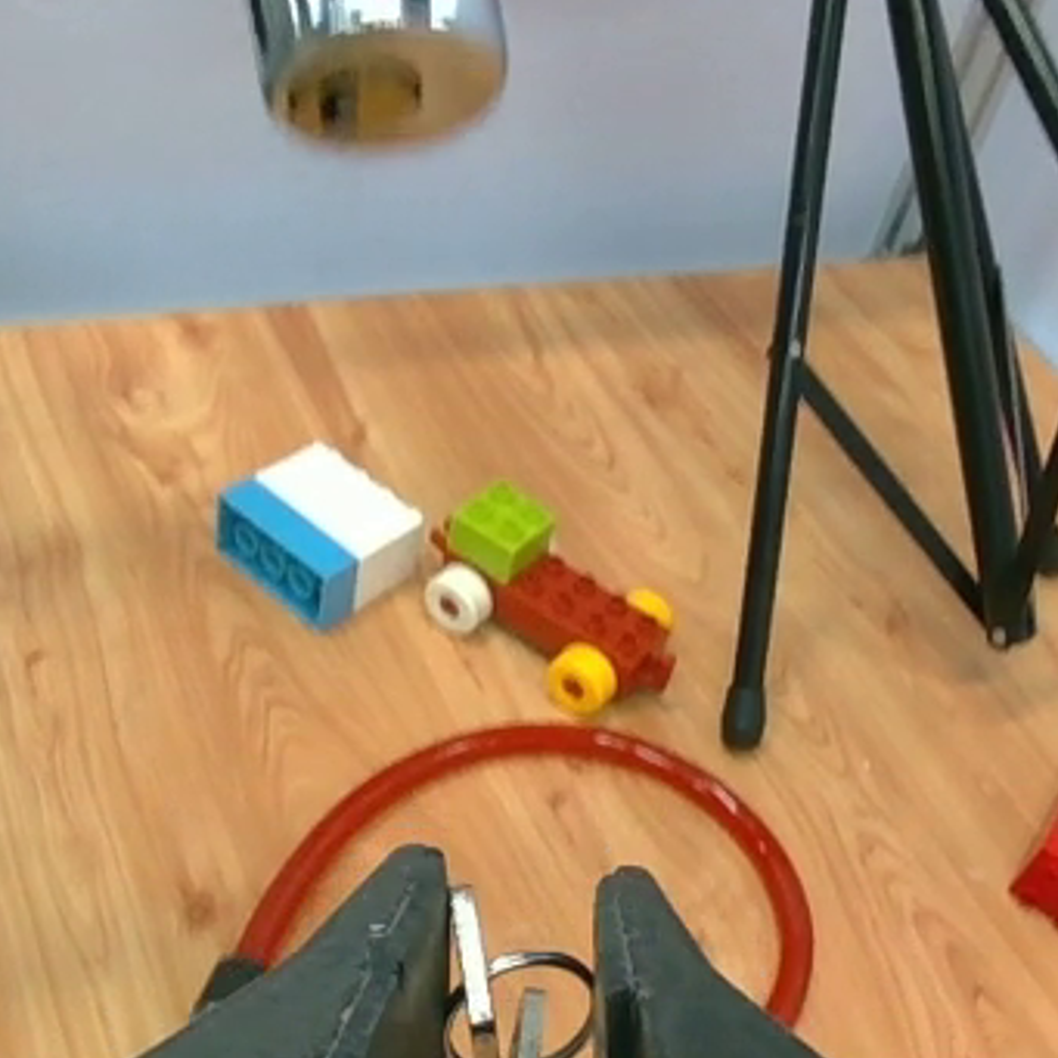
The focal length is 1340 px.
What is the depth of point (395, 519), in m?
0.56
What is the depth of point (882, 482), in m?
0.55
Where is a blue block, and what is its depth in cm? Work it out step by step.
Position in the image: (280, 550)
Edge pixels: (221, 502), (352, 607)
Size in pixels = √((352 - 221)² + (607 - 502)²) = 168 px
Actual size ≈ 6.8 cm
Depth = focal length × actual size / size in pixels = 1340 × 6.8 / 168 = 54.2 cm
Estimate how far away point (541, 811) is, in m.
0.51
